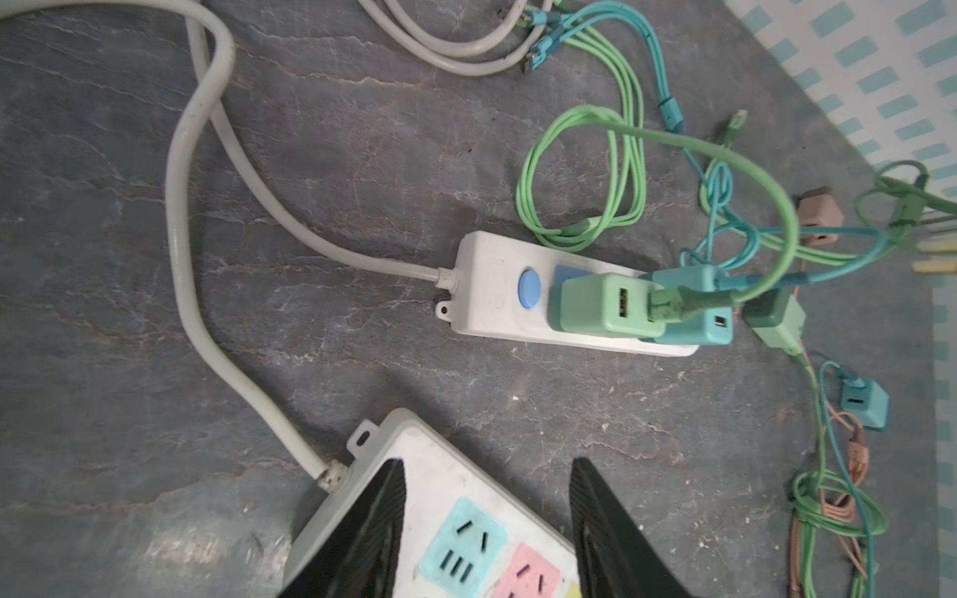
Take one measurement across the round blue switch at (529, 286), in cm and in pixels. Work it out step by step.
Physical size: about 2.0 cm
Edges: (529, 269), (529, 308)
Size in pixels = 308 - 269 = 39 px
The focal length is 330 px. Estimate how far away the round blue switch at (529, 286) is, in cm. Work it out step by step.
Depth = focal length * physical size / size in pixels = 330 * 2.0 / 39 = 16.9 cm
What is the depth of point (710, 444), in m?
0.283
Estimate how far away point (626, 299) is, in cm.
15.8
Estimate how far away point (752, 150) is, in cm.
35.4
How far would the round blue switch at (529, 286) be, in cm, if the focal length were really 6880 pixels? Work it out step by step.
Depth = focal length * physical size / size in pixels = 6880 * 2.0 / 39 = 352.8 cm
